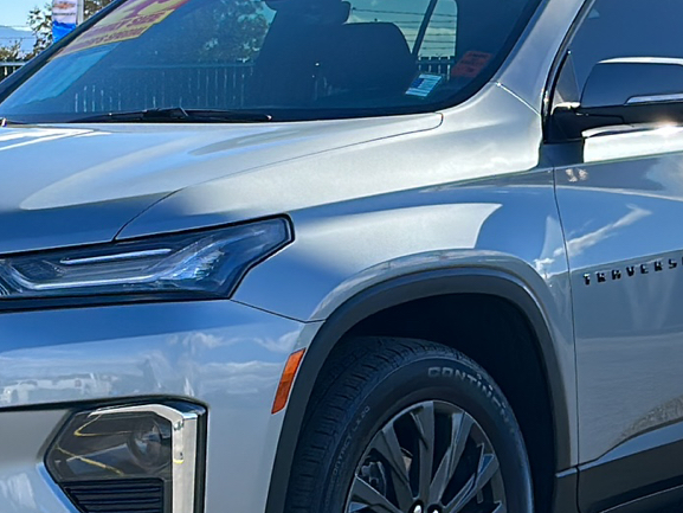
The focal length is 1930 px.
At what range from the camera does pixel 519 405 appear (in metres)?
4.53

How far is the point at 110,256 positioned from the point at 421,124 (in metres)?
0.96

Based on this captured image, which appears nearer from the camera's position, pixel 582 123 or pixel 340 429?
pixel 340 429

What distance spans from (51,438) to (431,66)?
157cm

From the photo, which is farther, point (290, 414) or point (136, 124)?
point (136, 124)

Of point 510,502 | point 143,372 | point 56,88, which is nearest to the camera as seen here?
point 143,372

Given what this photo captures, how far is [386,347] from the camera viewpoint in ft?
13.4

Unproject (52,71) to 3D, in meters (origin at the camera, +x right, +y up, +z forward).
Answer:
(-0.83, 0.53, 5.54)

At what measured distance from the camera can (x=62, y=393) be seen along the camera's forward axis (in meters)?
3.56

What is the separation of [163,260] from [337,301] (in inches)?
14.9

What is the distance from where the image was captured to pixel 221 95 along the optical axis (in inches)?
193

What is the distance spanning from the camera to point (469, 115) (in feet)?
14.5

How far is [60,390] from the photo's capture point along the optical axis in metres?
3.56

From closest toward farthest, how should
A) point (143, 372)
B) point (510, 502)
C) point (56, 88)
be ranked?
1. point (143, 372)
2. point (510, 502)
3. point (56, 88)

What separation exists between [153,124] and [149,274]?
1.00 metres

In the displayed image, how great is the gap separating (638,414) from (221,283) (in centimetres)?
141

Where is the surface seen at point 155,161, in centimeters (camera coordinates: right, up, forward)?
(-38, 20, 398)

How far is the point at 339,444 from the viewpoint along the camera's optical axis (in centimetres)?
388

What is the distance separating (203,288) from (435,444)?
765mm

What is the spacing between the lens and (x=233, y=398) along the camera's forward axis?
3653 millimetres

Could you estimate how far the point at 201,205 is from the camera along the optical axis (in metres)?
3.74

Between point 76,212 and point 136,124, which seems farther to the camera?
point 136,124

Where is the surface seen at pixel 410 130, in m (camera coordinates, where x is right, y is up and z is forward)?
(0.15, 0.28, 4.30)
